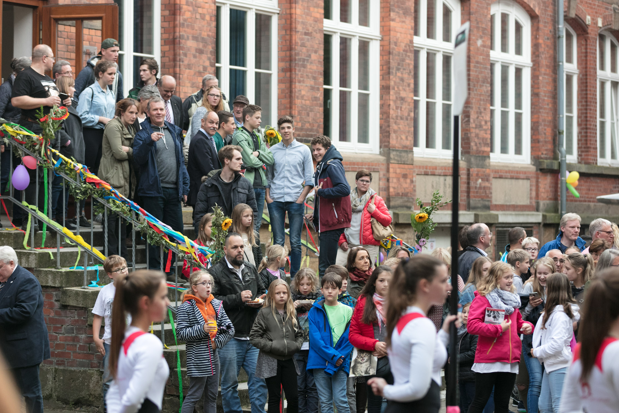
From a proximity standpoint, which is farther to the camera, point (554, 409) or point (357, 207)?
point (357, 207)

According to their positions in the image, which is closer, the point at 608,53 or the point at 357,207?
the point at 357,207

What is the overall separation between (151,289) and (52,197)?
10829mm

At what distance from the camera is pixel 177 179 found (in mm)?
19590

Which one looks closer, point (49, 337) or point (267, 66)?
point (49, 337)

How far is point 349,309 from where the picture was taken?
1545 cm

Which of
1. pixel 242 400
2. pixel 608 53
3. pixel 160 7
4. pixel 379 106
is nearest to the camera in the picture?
pixel 242 400

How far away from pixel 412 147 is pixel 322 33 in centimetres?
415

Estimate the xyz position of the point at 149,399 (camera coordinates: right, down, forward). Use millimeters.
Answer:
(-771, 925, 8159)

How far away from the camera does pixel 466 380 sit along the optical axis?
1562 centimetres

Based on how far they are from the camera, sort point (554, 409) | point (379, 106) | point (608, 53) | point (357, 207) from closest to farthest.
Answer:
point (554, 409), point (357, 207), point (379, 106), point (608, 53)

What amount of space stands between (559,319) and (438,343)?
5.45m

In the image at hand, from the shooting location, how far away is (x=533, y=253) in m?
20.4

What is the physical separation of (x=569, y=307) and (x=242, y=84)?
15528 millimetres

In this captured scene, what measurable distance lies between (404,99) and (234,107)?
1090 cm

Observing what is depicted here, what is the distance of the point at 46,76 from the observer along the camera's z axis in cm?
1908

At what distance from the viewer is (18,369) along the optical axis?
1430cm

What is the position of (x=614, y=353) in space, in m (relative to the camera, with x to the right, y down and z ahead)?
(1.37, 0.66, 7.61)

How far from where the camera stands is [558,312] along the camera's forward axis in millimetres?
13914

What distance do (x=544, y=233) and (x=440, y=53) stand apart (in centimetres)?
624

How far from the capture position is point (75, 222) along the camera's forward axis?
20.4m

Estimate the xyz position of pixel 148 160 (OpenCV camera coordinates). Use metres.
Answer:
(-1.81, -0.51, 18.99)

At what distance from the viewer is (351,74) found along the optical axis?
32178 millimetres
